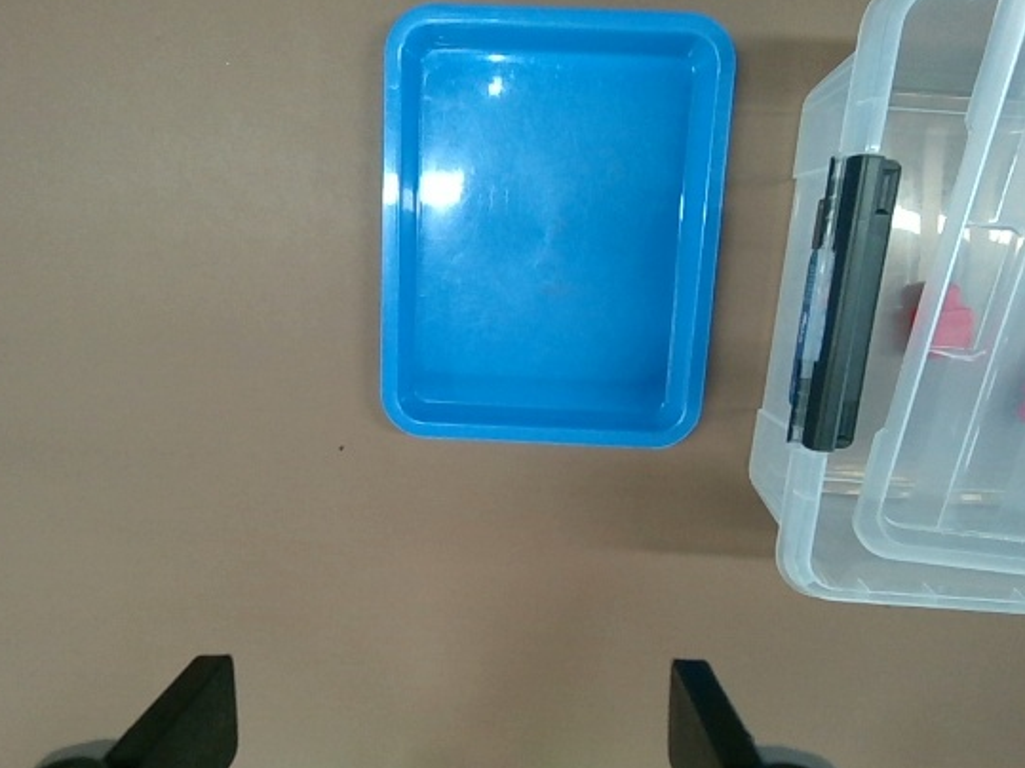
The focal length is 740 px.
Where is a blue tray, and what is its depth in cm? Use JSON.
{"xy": [558, 139], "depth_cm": 58.8}
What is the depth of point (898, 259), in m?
0.600
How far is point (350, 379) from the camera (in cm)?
63.8
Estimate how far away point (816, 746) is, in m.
0.707
